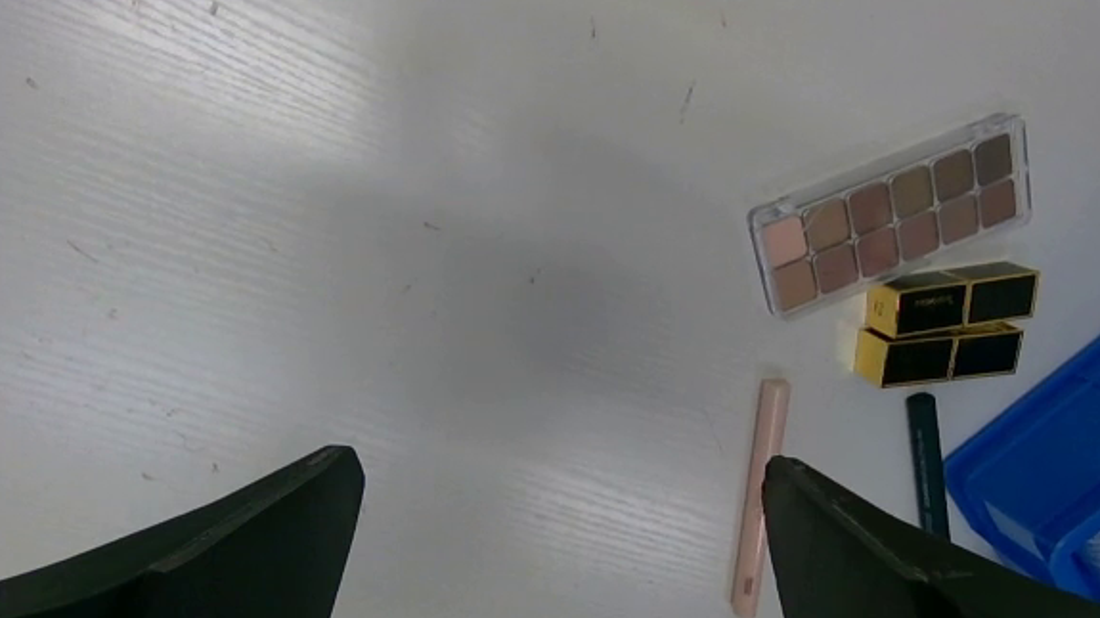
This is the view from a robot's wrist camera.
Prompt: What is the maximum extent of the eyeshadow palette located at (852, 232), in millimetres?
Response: 134

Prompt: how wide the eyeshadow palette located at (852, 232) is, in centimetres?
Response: 5.1

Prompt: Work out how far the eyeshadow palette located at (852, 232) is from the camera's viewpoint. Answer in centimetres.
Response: 33.2

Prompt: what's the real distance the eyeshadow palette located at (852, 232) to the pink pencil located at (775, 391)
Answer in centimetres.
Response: 7.9

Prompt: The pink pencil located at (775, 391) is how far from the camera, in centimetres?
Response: 35.4

